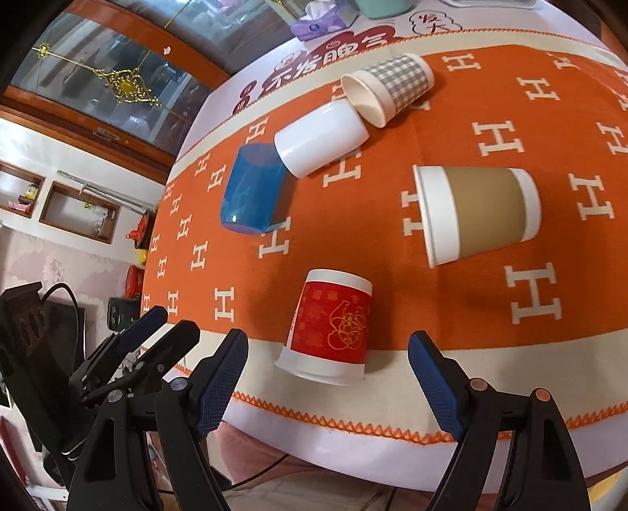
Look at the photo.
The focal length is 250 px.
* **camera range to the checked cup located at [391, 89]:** 199 millimetres
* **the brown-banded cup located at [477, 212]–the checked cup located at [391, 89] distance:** 160 millimetres
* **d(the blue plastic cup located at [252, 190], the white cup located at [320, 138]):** 98 millimetres
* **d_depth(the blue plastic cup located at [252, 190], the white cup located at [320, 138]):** 37 millimetres
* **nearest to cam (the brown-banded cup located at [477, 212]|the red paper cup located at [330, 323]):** the brown-banded cup
